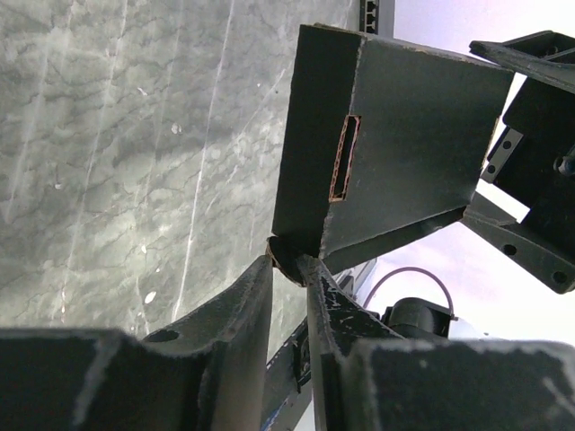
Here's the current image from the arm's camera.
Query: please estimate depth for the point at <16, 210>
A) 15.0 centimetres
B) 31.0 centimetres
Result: A) 15.0 centimetres
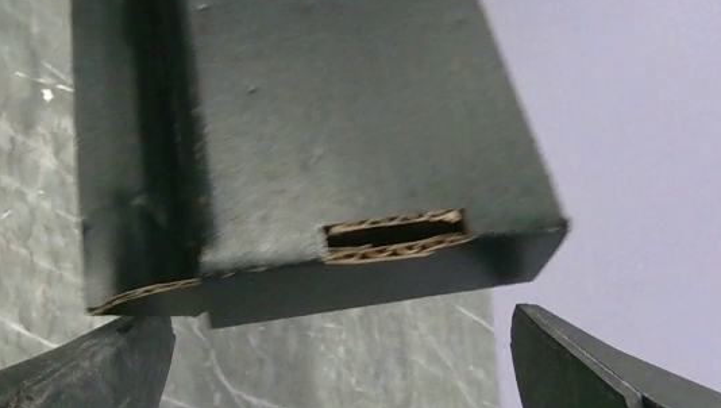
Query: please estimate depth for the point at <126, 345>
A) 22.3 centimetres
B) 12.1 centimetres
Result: B) 12.1 centimetres
